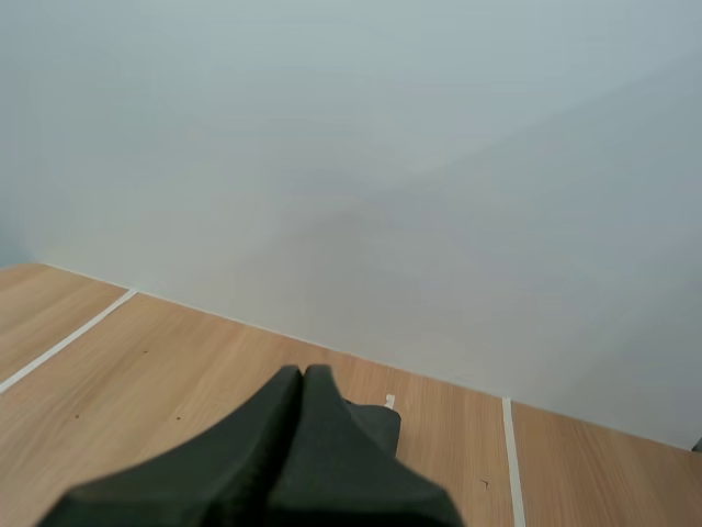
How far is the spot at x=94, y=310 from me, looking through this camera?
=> 0.641 m.
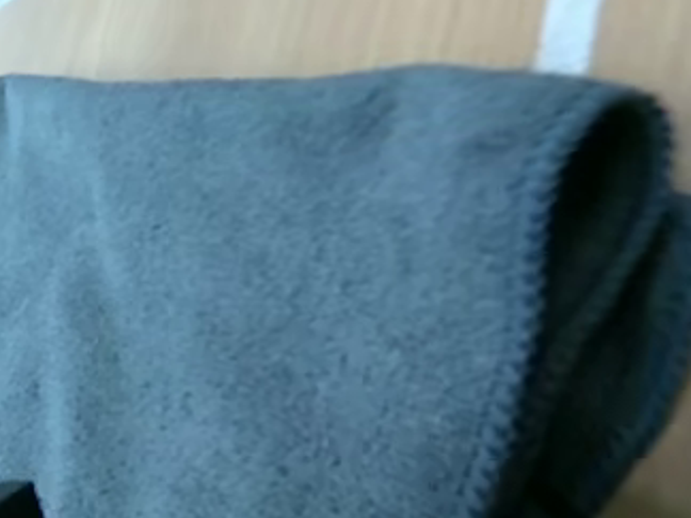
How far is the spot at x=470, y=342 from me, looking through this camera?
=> 0.120 m.
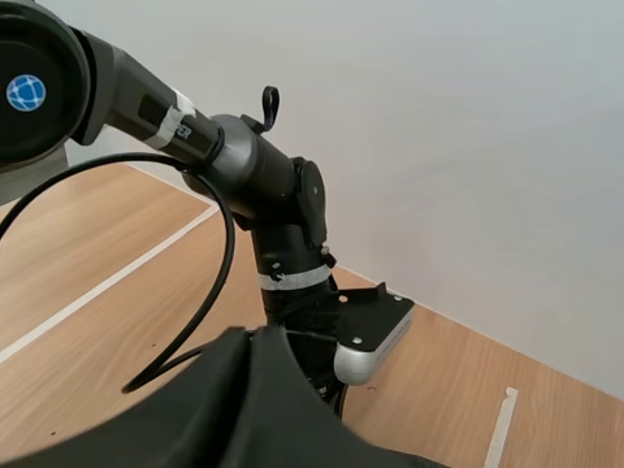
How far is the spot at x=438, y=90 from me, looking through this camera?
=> 0.485 m.
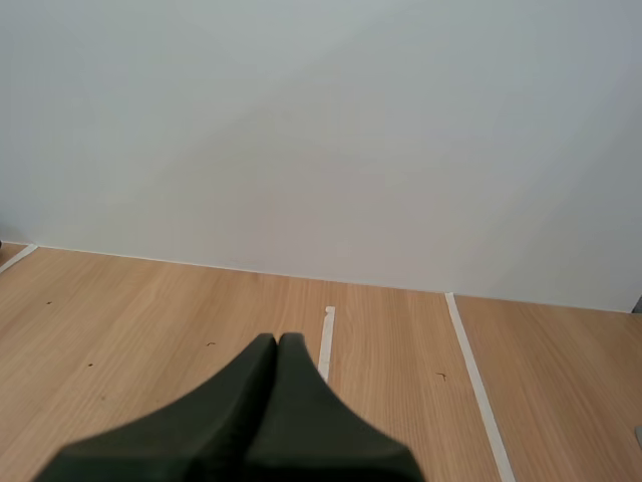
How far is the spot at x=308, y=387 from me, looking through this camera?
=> 0.083 m.
